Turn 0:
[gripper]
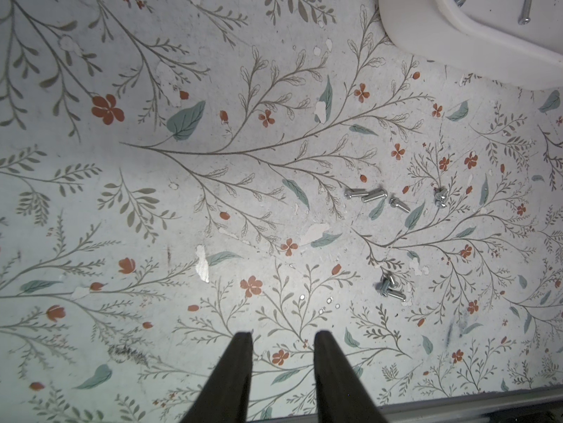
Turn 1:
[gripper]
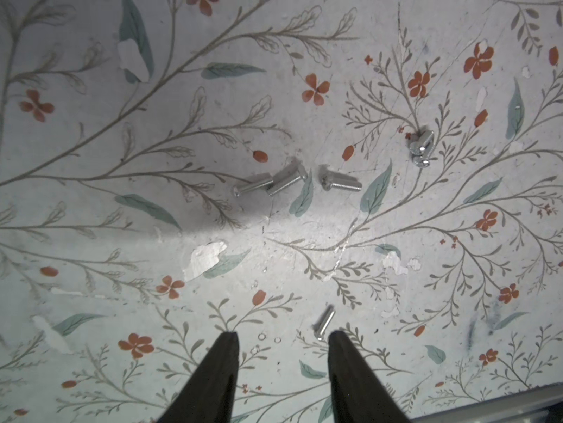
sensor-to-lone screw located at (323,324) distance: 16 cm.
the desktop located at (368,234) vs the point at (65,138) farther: The desktop located at (368,234).
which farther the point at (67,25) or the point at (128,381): The point at (128,381).
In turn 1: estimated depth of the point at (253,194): 13 cm.
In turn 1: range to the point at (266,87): 12 cm.
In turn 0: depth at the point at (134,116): 17 cm.
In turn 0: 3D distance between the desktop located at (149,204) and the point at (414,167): 24 cm.
